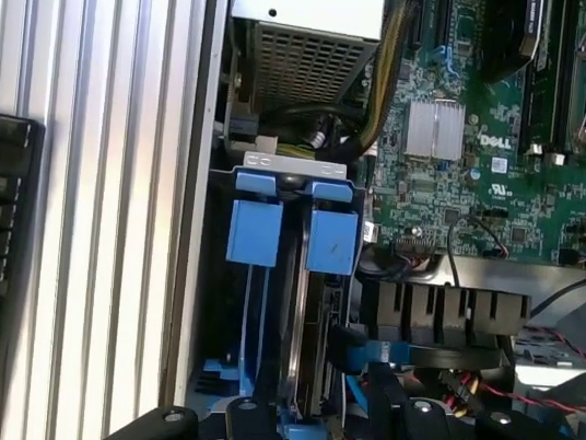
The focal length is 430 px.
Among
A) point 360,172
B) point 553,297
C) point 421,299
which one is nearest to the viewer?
point 421,299

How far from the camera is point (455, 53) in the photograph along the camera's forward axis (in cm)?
34.3

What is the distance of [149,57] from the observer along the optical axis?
0.342 metres

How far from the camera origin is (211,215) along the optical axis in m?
0.183

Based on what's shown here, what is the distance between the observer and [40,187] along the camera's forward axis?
0.326m

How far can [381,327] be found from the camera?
0.823ft

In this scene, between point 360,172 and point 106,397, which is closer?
point 360,172

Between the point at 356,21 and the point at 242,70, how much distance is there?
0.197 ft

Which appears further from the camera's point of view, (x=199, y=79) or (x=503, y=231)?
(x=503, y=231)

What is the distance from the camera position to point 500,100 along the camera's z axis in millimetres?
346

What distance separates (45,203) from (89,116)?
7.4 centimetres

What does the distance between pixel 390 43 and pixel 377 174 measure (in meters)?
0.106

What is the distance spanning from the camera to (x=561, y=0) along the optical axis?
0.341 metres

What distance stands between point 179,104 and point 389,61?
0.172m

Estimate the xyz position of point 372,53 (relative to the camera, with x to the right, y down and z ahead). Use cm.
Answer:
(3.5, -7.4, 19.4)

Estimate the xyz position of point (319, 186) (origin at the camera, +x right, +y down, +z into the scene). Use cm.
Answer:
(1.1, -1.4, 18.2)

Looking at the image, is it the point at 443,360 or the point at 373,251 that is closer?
the point at 443,360

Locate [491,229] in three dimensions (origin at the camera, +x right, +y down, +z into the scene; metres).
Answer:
(0.159, 0.007, 0.342)

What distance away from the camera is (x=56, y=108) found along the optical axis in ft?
1.083

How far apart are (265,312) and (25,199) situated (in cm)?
21.0

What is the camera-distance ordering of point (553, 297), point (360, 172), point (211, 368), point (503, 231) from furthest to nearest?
point (503, 231) → point (553, 297) → point (360, 172) → point (211, 368)

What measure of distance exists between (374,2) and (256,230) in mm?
107

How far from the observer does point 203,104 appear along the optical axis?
169mm
